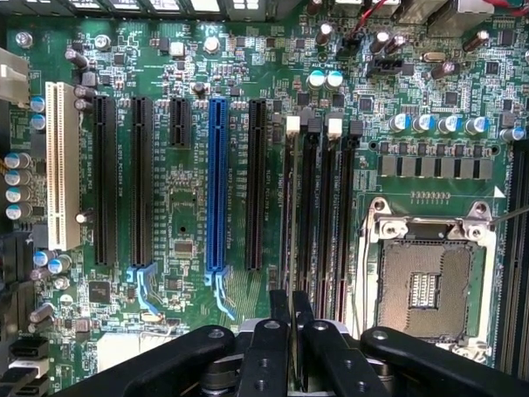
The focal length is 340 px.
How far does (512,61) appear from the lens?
18.3 cm

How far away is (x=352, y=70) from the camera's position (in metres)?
0.184

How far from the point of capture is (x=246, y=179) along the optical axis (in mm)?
187

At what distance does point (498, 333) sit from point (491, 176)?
9.0cm

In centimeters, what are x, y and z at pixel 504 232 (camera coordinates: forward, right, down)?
(19.0, 13.4, 1.9)

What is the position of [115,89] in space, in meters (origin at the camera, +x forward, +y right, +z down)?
(0.184, -0.080, -0.059)

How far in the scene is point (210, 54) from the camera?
0.601 ft

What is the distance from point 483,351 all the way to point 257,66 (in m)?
0.203

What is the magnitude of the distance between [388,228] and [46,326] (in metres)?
0.198

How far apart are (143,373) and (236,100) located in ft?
0.468

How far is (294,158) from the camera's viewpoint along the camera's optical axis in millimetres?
183

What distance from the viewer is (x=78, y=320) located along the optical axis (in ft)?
0.630

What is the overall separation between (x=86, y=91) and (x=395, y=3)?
160 mm

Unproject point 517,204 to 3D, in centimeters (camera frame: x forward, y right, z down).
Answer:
(18.3, 13.6, 0.3)

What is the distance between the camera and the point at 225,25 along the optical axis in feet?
0.597

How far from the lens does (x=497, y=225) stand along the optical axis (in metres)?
0.188

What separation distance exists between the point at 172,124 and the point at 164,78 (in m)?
0.028

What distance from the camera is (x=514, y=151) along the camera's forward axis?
18.5cm
